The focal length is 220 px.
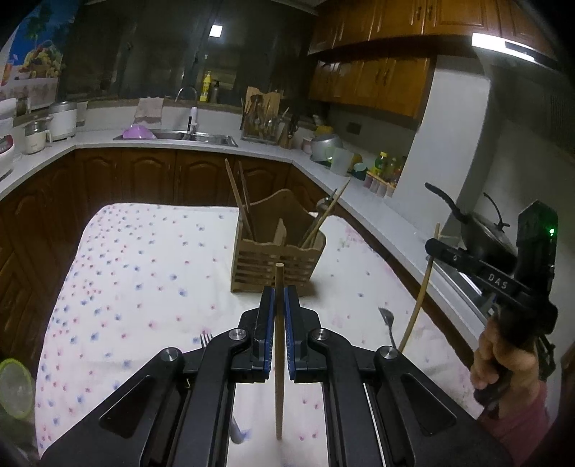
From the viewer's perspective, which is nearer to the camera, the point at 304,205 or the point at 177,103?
the point at 304,205

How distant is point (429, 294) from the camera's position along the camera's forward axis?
484mm

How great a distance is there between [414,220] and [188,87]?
178.8cm

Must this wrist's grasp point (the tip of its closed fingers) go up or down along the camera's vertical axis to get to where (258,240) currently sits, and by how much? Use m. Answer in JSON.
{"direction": "up", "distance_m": 0.026}

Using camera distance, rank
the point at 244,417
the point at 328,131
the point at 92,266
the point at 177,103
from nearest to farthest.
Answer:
the point at 244,417 → the point at 92,266 → the point at 177,103 → the point at 328,131

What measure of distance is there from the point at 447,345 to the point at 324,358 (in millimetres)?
532

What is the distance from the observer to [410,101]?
30.33 inches

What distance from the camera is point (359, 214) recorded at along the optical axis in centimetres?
78.1

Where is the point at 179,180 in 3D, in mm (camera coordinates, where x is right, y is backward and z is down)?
(-582, -1205, -330)

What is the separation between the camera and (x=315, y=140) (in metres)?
1.37

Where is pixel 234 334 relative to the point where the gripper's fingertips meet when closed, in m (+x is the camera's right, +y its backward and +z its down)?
(-0.016, 0.052, 0.003)

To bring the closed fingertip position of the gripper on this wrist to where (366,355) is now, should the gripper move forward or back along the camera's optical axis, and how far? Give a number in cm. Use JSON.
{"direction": "back", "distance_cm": 6.1}

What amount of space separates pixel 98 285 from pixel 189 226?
0.28 m

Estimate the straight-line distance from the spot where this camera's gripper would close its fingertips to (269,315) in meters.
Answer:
0.04

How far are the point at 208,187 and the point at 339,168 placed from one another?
2.647ft

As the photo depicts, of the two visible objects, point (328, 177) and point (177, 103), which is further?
point (177, 103)

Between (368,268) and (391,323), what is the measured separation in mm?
190

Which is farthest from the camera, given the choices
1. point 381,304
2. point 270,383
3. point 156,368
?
point 381,304

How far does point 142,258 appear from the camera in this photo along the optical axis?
0.39 metres

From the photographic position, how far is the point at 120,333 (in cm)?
24.6

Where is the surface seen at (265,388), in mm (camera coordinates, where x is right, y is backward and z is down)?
(-16, -250, 208)

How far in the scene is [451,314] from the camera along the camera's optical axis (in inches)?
15.98

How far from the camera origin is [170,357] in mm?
62

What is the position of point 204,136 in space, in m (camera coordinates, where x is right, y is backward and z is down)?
(-0.531, -1.450, -0.730)

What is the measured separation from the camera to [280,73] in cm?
157.1

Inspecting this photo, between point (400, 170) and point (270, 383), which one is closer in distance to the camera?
point (270, 383)

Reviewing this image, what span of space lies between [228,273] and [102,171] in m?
1.20
